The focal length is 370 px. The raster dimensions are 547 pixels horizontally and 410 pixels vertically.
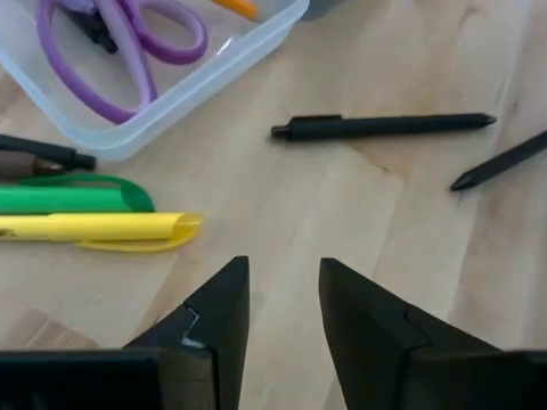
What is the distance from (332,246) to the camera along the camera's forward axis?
18.9cm

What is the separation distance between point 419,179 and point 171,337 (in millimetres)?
192

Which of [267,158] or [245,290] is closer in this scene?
[245,290]

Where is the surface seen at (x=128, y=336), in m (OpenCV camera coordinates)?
(-0.061, 0.055, 0.150)

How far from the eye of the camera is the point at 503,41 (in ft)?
0.909

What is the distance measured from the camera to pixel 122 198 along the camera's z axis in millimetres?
156

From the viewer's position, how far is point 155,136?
17.6 cm

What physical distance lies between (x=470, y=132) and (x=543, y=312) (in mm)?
114

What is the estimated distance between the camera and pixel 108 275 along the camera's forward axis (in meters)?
0.154

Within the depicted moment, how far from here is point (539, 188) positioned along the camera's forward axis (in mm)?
245

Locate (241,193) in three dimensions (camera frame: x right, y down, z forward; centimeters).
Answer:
(-1.6, -0.6, 18.3)

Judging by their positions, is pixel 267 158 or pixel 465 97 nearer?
pixel 267 158

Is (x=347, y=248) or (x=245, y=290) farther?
(x=347, y=248)

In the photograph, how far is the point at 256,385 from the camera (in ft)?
0.524

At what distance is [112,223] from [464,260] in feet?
0.609

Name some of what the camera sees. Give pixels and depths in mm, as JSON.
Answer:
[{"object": "purple scissors", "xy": [117, 46], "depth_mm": 170}, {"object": "green pen", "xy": [15, 199], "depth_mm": 143}, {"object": "yellow highlighter", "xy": [45, 229], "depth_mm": 144}]

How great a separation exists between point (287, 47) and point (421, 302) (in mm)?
160

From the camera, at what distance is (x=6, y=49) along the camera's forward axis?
16.8 cm
